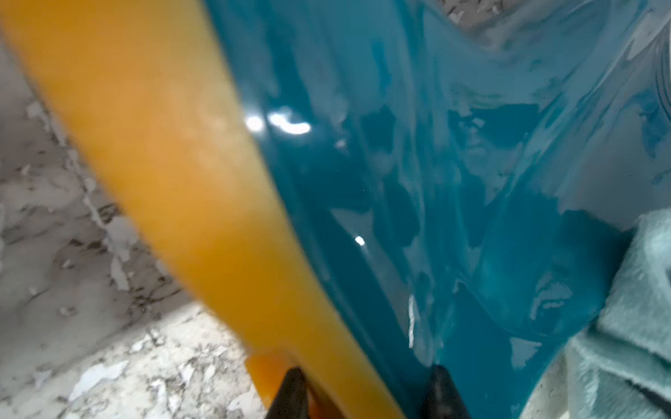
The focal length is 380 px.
How much distance separates the camera from point (41, 291)? -> ~105 millimetres
Pick the nearer of point (426, 376) and the pale aqua cloth at (662, 321). -> point (426, 376)
distance from the pale aqua cloth at (662, 321) to point (41, 291)? -> ~207 millimetres
Point (204, 367) or point (92, 196): which one is farther away from the camera? -> point (204, 367)
